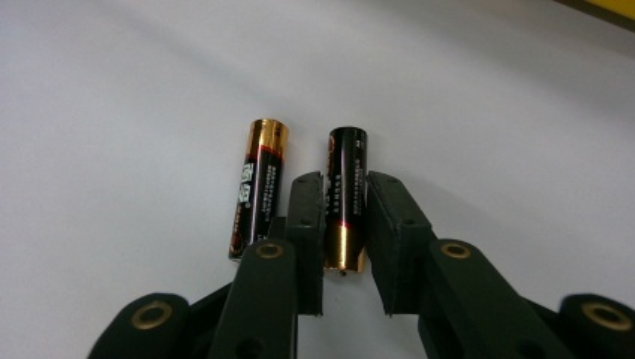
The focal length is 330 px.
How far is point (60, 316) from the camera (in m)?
0.105
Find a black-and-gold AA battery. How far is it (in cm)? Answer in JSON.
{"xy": [261, 177], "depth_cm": 10.7}
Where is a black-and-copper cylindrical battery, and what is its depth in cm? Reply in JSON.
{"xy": [346, 139], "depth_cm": 9.9}
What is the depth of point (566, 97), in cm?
12.8
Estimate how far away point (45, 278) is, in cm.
10.9
